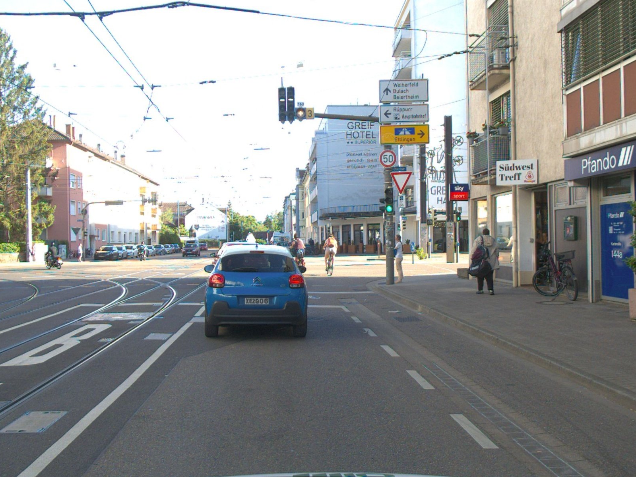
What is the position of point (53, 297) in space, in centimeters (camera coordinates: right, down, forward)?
(-748, 160, 1807)

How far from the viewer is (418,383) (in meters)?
7.22

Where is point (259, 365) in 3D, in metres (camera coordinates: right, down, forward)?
(-0.74, 1.53, 8.13)

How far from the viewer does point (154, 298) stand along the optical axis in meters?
17.5

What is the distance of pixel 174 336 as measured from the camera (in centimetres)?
1055

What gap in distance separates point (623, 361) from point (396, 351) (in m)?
3.05

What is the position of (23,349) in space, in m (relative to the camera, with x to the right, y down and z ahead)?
(-4.34, 1.56, 9.41)

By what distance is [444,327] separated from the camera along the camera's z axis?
37.8 ft

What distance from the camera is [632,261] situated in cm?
1048

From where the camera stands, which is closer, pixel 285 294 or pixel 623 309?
pixel 285 294

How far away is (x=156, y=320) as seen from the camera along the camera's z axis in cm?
1259

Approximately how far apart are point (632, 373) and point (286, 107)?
16.5 meters

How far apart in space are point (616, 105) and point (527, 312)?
392 cm

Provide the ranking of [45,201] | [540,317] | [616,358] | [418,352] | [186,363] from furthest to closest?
[45,201] → [540,317] → [418,352] → [186,363] → [616,358]

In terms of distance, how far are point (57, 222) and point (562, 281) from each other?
62.6m

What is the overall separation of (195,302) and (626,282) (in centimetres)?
994

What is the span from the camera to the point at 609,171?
12002mm

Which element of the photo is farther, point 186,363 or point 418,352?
point 418,352

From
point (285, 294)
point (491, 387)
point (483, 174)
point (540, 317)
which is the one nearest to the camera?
point (491, 387)

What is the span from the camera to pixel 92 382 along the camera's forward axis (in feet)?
23.5

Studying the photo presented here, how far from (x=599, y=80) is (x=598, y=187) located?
232cm

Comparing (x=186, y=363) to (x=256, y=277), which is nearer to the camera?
(x=186, y=363)

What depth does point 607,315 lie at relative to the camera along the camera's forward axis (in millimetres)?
11351
